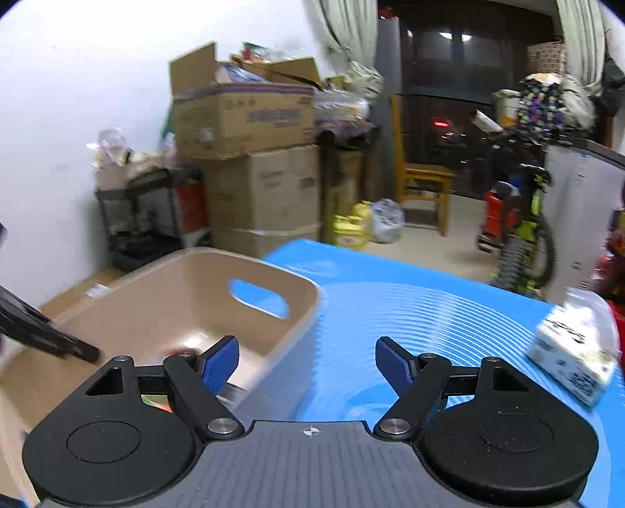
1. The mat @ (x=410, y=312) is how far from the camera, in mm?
414 mm
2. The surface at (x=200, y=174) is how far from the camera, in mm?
1041 mm
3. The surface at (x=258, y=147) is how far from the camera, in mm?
848 mm
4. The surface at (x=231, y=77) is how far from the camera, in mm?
752 mm
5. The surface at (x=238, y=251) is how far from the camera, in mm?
1036 mm
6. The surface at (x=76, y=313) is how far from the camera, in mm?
218 mm
